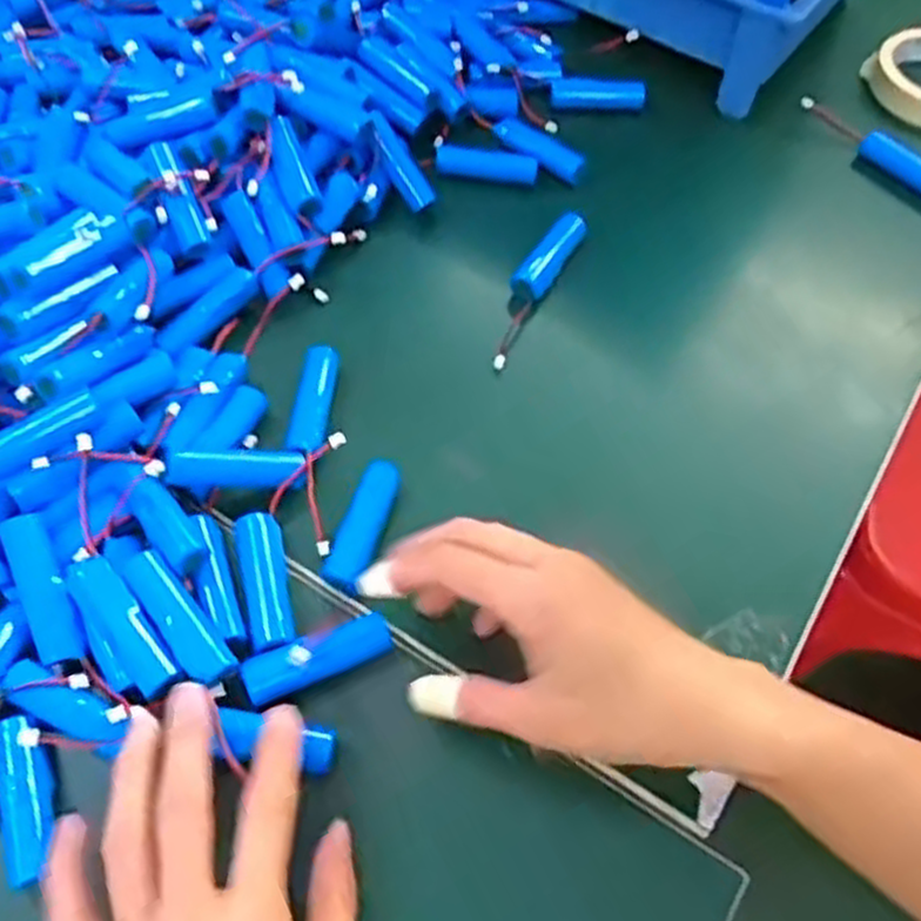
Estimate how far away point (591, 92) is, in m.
0.626
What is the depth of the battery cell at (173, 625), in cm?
39.4
